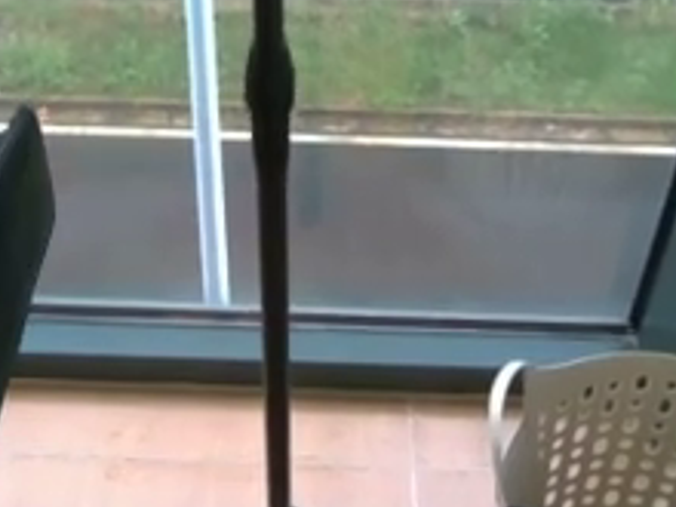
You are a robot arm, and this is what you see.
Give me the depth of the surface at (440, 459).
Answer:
In camera coordinates, the surface at (440, 459) has a depth of 137.0 centimetres.
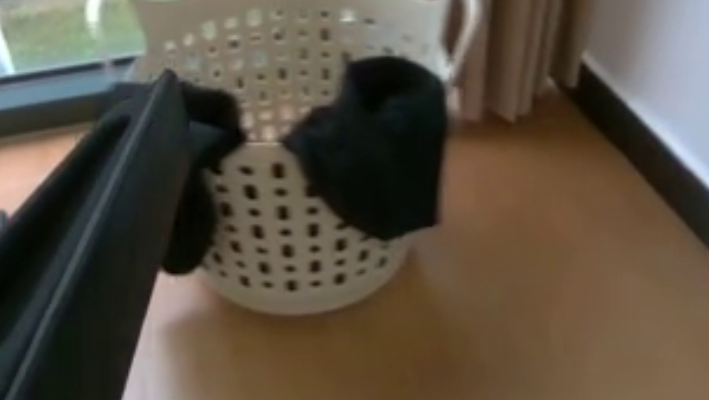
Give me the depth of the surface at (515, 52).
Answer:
In camera coordinates, the surface at (515, 52) has a depth of 122.4 centimetres.
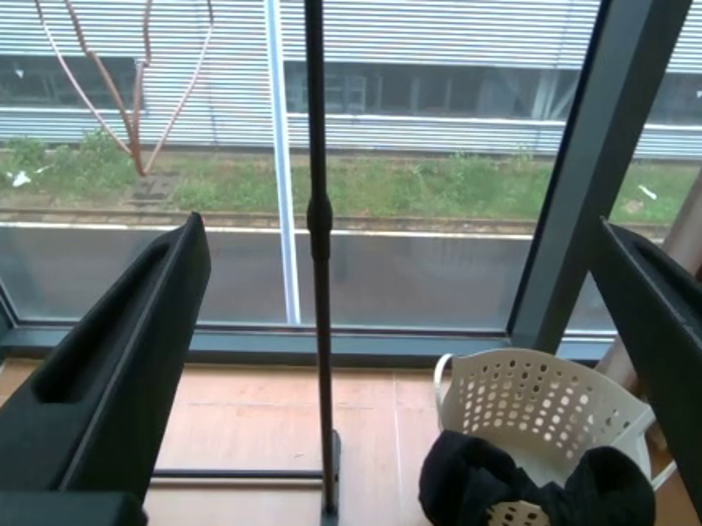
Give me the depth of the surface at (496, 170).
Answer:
In camera coordinates, the surface at (496, 170) has a depth of 116.9 centimetres.
